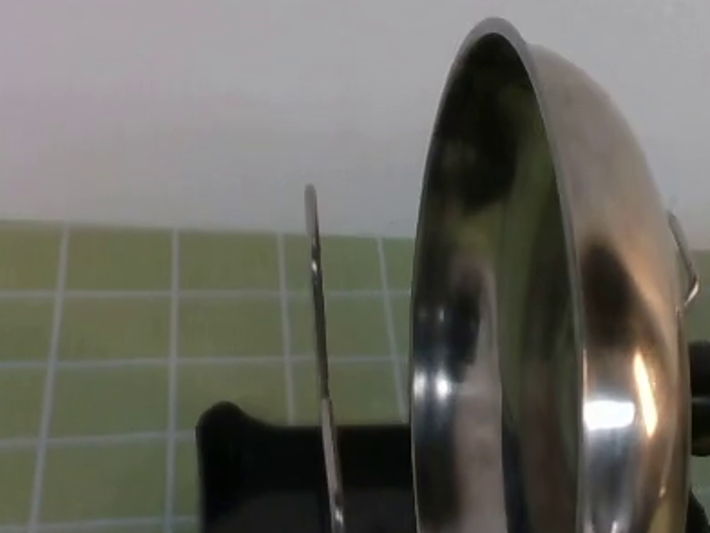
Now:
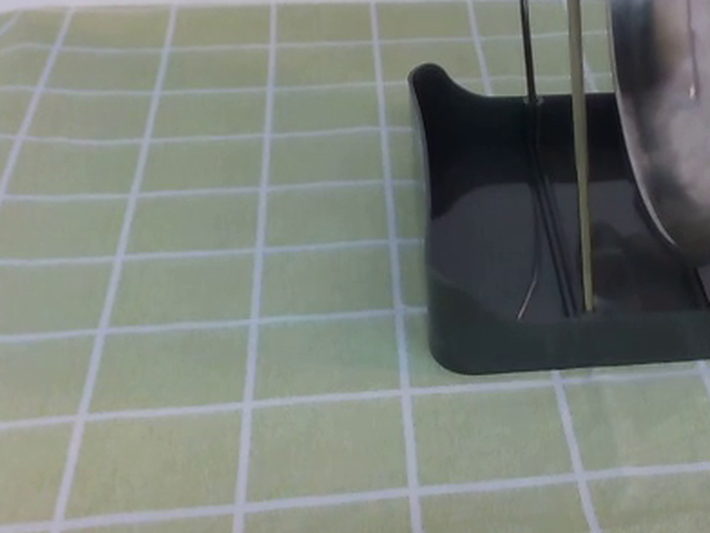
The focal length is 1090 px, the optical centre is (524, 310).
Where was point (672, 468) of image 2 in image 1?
out of view
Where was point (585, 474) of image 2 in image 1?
out of view
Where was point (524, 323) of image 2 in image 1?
out of view
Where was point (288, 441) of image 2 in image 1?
out of view
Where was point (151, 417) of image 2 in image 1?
out of view
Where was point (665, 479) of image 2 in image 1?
out of view
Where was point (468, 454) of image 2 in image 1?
out of view
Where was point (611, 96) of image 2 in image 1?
[409, 430]
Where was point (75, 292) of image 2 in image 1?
out of view
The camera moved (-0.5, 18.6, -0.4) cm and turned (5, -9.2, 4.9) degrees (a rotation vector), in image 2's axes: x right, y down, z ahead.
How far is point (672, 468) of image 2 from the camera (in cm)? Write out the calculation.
Same point in image 1: out of view, so can't triangulate
Depth by eye ≈ 33.6 cm
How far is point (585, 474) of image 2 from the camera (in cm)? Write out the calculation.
Same point in image 1: out of view, so can't triangulate
Depth by eye ≈ 33.3 cm
